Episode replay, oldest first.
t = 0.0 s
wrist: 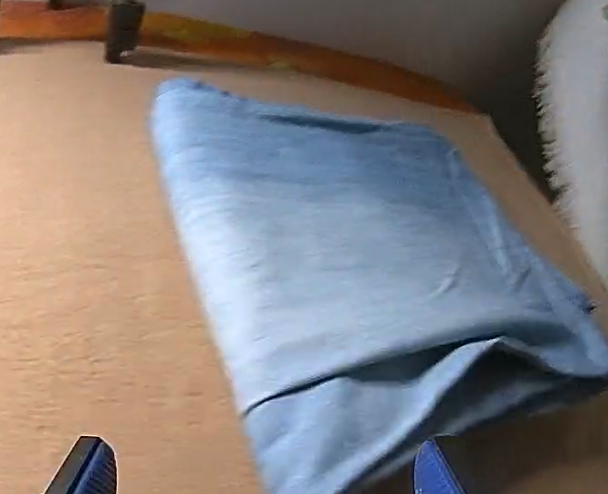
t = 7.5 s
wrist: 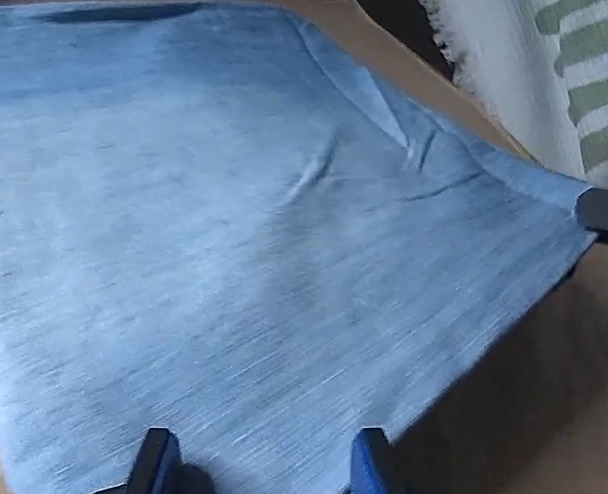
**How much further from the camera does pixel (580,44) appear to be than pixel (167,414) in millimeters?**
308 mm.

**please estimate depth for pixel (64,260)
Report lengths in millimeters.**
140 mm.

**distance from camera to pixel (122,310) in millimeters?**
135 mm.

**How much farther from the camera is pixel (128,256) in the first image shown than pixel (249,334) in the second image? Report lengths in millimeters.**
125 mm.

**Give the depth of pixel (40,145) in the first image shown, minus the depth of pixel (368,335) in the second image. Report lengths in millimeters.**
142 mm.

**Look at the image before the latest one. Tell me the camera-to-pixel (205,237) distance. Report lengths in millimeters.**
254 mm.

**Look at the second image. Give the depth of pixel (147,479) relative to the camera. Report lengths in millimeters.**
89 mm.

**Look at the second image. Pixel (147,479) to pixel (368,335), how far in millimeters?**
77 mm.

